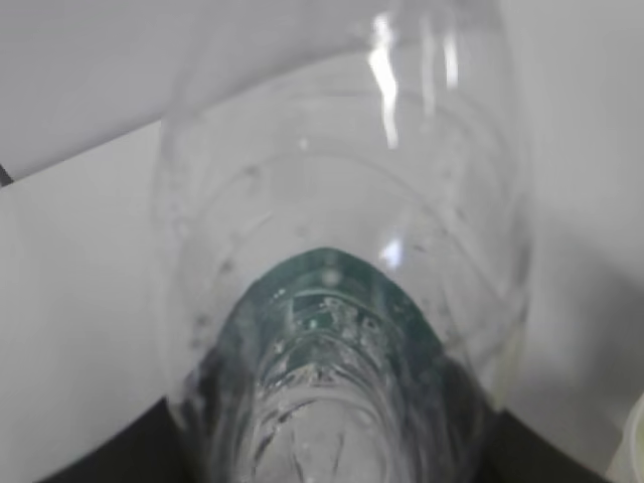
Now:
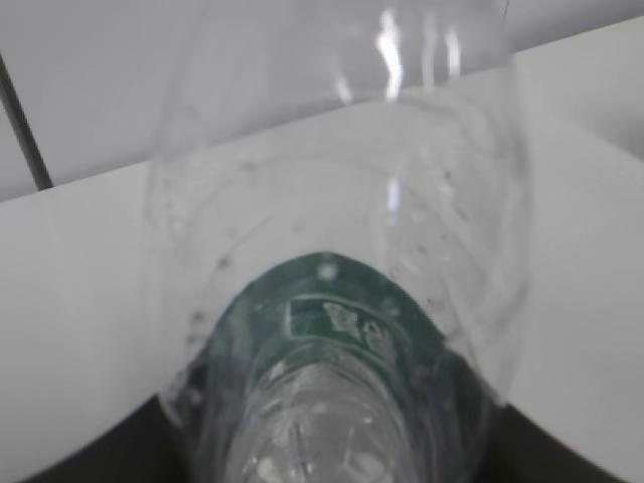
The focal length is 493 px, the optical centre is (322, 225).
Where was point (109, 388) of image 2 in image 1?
[77, 357]
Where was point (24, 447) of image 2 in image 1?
[23, 399]
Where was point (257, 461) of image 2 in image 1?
on the gripper
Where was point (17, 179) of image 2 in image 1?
out of view
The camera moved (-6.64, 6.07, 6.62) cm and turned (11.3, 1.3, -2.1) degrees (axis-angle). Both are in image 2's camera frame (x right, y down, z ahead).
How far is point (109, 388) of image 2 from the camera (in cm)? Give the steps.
Same point in image 1: (77, 357)
Lens distortion: small
With the camera's turn undone = (77, 357) rotated by (-11.3, -1.3, 2.1) degrees = (37, 460)
Shift in x = 37 − 109 = -72 px
Pixels from centre = 37 − 322 = -285 px
Depth = (focal length × move right − pixels from centre × move ahead) / shift = (493 × (-6.64) − (-285) × 6.62) / (-72) = (-3273.52 − (-1886.7)) / (-72) = -1386.82 / (-72) = 19.3 cm
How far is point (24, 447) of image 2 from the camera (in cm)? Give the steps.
Same point in image 1: (23, 399)
Lens distortion: small
With the camera's turn undone = (23, 399) rotated by (-11.3, -1.3, 2.1) degrees = (-31, 509)
Shift in y = 509 − 447 = 62 px
Pixels from centre = 509 − 225 = 284 px
Depth = (focal length × move down − pixels from centre × move ahead) / shift = (493 × 6.07 − 284 × 6.62) / 62 = (2992.51 − 1880.08) / 62 = 1112.43 / 62 = 17.9 cm
